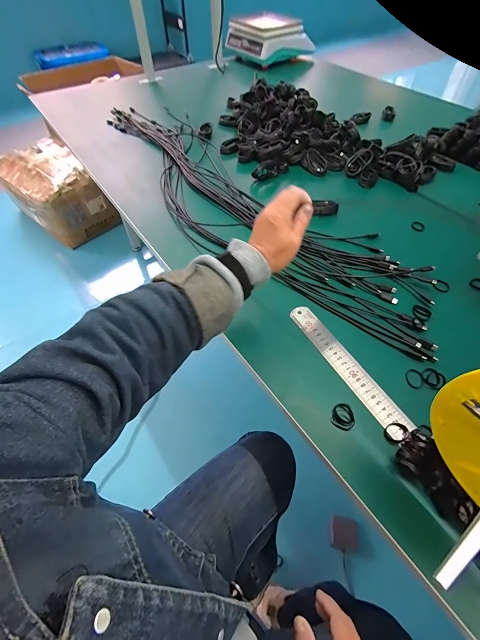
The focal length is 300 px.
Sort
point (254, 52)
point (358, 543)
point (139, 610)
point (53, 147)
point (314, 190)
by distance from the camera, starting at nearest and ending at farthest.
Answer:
point (139, 610) < point (314, 190) < point (358, 543) < point (254, 52) < point (53, 147)

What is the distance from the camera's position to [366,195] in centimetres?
74.4

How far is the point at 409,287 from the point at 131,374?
489mm

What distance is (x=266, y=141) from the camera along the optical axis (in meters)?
0.82

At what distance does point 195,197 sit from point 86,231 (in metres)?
1.43

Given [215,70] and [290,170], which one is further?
[215,70]

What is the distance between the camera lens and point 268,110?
0.98 m

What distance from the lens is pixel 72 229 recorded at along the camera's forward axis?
1796mm

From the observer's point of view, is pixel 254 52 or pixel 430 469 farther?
pixel 254 52

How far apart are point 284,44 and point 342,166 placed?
1006mm

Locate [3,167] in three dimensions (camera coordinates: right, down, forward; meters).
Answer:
(-1.564, -1.005, 1.964)

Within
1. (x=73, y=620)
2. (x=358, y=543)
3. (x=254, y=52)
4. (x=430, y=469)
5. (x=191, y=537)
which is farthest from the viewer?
(x=254, y=52)

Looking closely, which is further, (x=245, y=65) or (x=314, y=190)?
(x=245, y=65)

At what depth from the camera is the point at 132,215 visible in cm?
71.6

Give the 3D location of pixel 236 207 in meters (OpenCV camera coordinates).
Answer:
(-0.009, -0.258, 0.685)

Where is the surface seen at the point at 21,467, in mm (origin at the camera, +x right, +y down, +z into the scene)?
(-121, 82, 165)

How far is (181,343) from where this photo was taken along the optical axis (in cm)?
33.6

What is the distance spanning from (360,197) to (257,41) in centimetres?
116.5

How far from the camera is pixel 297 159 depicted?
2.661 ft

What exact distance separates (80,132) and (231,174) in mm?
555

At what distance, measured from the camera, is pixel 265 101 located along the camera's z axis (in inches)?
38.78

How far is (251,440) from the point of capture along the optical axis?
0.55 metres

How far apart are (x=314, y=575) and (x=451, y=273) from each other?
92.1 cm
